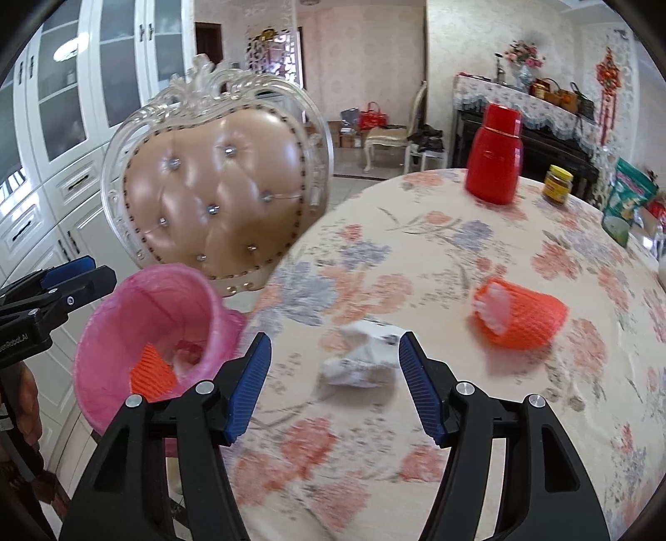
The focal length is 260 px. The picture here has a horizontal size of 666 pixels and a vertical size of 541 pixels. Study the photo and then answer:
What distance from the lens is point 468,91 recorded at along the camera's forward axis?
155.5cm

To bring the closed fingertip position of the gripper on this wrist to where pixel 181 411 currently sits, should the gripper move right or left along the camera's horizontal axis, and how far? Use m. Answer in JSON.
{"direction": "left", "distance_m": 0.046}

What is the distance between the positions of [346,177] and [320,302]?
8.810 ft

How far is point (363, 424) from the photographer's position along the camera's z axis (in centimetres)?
19.8

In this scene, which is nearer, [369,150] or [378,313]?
[378,313]

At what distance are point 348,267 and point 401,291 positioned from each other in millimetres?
82

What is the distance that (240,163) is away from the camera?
18.28 inches

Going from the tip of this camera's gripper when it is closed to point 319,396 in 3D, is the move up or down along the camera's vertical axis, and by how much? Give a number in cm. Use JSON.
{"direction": "down", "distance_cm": 7.7}

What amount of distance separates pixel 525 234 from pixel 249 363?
543 mm

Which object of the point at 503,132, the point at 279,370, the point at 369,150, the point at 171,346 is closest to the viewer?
the point at 279,370

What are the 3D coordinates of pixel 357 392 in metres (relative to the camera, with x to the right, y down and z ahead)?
(0.022, 0.110, 0.222)

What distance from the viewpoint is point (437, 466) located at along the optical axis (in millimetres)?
160

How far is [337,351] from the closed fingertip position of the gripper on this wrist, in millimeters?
135

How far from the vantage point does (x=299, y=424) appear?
19.9 centimetres

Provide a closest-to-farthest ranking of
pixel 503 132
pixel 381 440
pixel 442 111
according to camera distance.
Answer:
pixel 381 440 → pixel 503 132 → pixel 442 111

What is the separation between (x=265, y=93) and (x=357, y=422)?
0.59 m

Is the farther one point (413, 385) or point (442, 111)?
point (442, 111)

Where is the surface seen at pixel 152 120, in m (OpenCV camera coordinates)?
(-0.402, -0.342, 0.381)

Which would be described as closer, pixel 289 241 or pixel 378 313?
pixel 378 313

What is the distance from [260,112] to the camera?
44.7 cm

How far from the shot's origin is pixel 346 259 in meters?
0.37

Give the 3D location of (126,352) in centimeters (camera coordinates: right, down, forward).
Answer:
(-33.2, 12.3, 29.6)

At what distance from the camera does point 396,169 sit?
9.464 feet

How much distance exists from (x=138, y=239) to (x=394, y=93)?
387.2cm

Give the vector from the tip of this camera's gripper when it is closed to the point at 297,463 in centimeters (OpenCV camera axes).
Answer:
(-3.2, 12.1, 4.2)

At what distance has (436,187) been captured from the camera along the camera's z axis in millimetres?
562

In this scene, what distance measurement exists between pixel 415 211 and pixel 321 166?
0.22 metres
